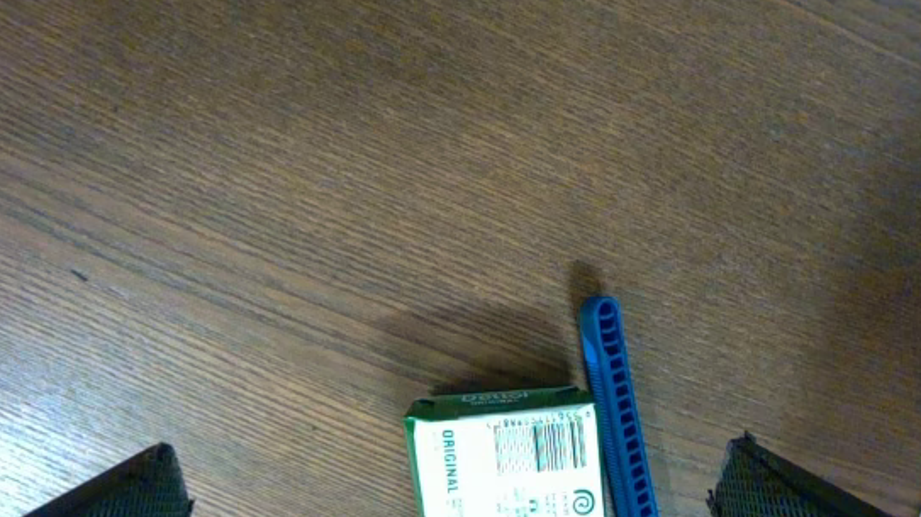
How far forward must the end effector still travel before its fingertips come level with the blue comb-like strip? 3.2 inches
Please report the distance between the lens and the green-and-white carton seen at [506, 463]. 6.1 inches
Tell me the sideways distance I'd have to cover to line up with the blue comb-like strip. 1.8 inches to the right
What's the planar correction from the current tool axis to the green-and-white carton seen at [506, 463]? 0.6 inches to the right; 1.7 inches down
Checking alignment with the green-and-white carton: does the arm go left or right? right
